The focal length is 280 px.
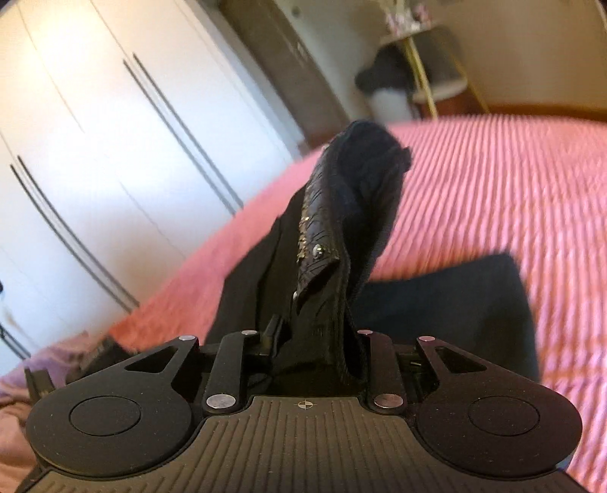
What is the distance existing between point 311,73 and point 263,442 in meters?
3.157

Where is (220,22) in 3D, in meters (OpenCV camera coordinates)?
(-1.046, -2.846, 2.546)

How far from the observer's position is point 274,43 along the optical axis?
252.6 centimetres

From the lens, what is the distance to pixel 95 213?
1.264 m

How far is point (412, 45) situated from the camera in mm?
1210

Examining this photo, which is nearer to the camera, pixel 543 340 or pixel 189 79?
pixel 543 340

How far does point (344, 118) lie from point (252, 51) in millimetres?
1495

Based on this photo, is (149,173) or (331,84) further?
(331,84)

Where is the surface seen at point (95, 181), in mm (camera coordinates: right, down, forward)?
(-1159, -402, 1224)

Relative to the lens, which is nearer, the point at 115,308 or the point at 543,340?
the point at 543,340

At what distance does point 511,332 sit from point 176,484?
0.719 ft

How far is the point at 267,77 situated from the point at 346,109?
44.65 inches

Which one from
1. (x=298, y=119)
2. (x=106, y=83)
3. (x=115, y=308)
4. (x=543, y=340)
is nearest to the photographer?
(x=543, y=340)

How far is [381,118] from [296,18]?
146.8 centimetres

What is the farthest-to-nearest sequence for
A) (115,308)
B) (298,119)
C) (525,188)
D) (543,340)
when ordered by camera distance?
(298,119), (115,308), (525,188), (543,340)

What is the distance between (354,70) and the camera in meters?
2.164

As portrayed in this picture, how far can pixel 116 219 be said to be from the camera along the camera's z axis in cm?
133.6

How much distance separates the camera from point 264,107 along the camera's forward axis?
1.549 metres

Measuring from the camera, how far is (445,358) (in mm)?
74

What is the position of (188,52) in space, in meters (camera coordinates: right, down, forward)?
(-0.673, -1.156, 1.235)

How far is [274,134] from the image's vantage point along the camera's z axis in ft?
5.254

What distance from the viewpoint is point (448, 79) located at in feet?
4.932

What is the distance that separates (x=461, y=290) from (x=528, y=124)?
1.429 ft
